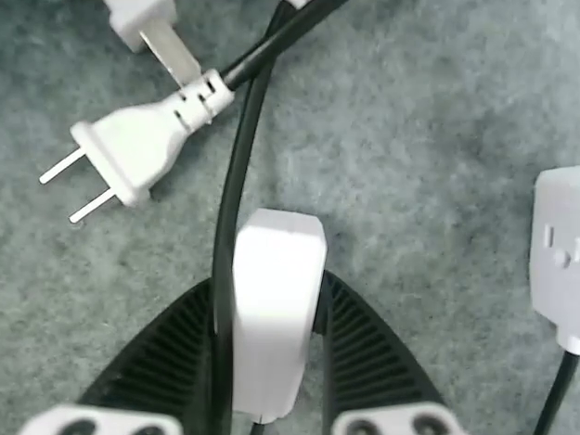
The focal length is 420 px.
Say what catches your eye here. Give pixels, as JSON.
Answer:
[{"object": "black cord", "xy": [234, 181]}]

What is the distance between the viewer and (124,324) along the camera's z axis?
12.6 cm

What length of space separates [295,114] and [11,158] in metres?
0.077

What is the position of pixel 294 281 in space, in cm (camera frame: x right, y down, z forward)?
(0.1, 1.6, 10.5)

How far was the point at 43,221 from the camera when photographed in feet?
0.385

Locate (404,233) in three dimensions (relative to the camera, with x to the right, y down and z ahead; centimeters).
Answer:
(3.6, 0.5, 13.1)

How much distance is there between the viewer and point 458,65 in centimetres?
12.2

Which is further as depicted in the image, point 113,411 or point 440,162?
point 440,162

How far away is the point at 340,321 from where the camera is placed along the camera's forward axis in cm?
10.5

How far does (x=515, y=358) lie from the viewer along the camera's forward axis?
0.477 feet

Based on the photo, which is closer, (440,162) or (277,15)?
(277,15)

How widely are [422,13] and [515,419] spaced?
0.142 m

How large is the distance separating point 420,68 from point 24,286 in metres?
0.130

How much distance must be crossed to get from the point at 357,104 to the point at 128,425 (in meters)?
0.097

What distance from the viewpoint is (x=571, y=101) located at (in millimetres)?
129

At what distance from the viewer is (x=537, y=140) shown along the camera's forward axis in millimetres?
130

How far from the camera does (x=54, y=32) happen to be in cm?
10.8

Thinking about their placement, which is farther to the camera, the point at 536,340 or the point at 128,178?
the point at 536,340
